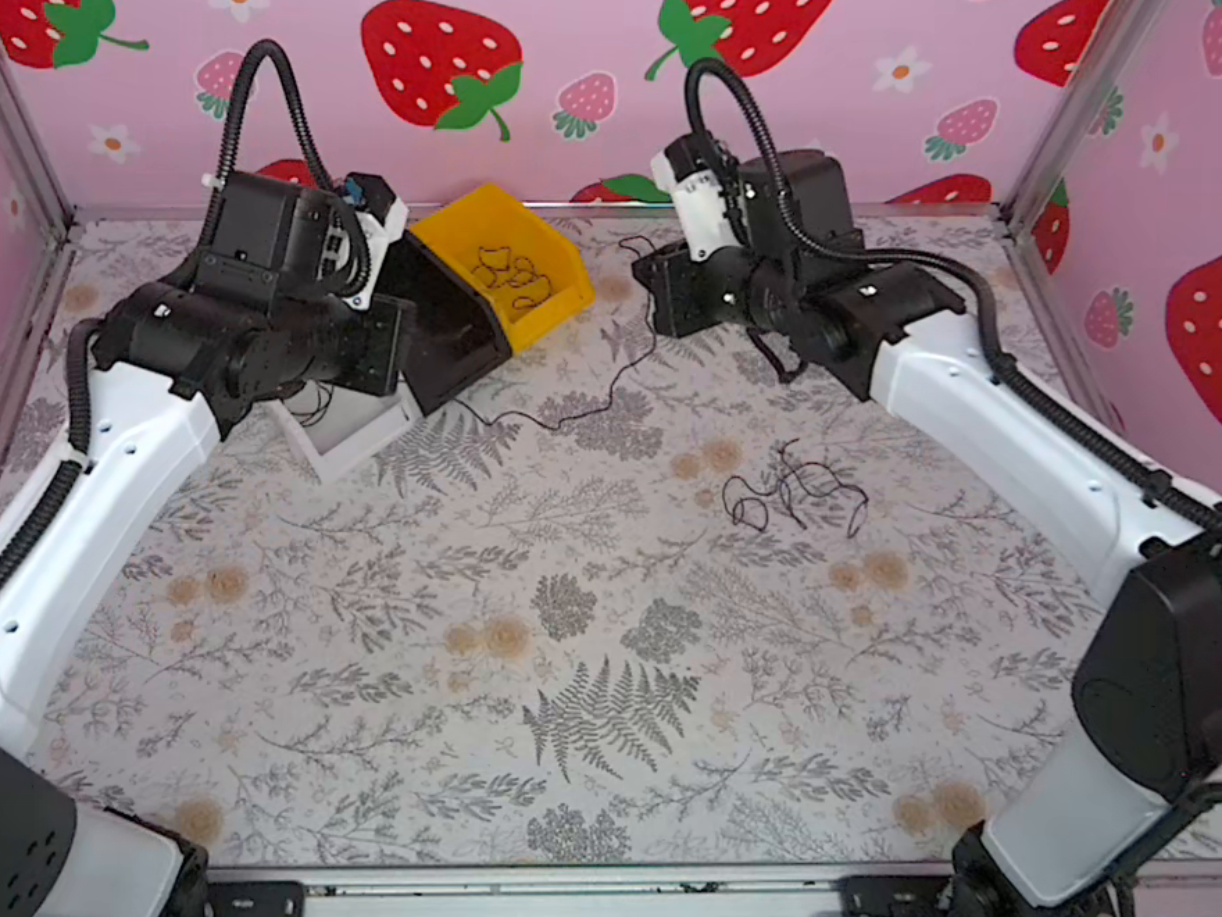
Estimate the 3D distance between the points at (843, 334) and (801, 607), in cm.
40.2
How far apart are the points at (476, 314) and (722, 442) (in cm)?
28.3
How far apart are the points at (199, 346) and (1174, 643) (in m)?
0.474
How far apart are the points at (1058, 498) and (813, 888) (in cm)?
45.3
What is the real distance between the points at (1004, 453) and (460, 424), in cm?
59.7
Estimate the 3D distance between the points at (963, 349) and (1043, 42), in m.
0.695
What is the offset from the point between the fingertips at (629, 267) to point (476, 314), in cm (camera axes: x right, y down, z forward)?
-13.1, 4.1, 19.2
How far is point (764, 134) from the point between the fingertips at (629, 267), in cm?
24.1
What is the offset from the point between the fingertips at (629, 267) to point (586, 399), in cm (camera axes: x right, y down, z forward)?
-1.6, 13.0, 21.0
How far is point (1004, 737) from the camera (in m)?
0.847
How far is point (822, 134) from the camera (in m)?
1.204
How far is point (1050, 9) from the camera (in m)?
1.063
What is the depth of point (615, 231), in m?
1.225
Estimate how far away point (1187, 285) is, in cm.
98.3
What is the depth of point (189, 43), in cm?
109.7
